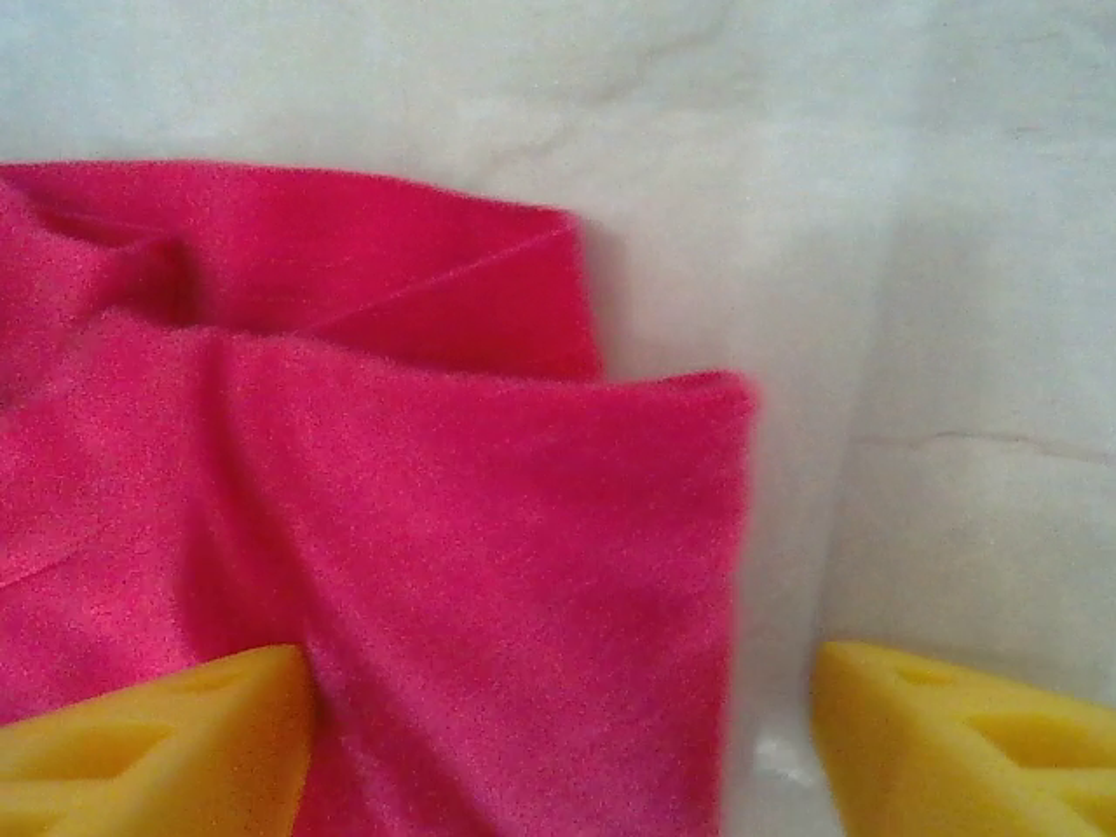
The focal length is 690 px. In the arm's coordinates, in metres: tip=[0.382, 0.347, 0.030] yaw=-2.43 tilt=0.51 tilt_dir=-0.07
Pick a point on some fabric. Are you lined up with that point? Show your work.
Fabric: at (307, 410)
Where the gripper would land: (561, 679)
Offset right in the image ~ -0.032 m
Offset up in the image ~ 0.037 m
Image right, in the arm's axes = (cos(yaw), sin(yaw)) = (cos(-2.43), sin(-2.43)) = (-0.757, -0.653)
Image up, in the arm's axes = (-sin(yaw), cos(yaw)) = (0.653, -0.757)
Move = offset right * image right + offset up * image up = -0.032 * (-0.757, -0.653) + 0.037 * (0.653, -0.757) = (0.048, -0.007) m
New position = tip + move = (0.382, 0.347) + (0.048, -0.007) = (0.430, 0.340) m
Distance to move = sqrt(0.048**2 + (-0.007)**2) = 0.049 m
Lined up (within 0.02 m)? 0.049 >= 0.02, so no
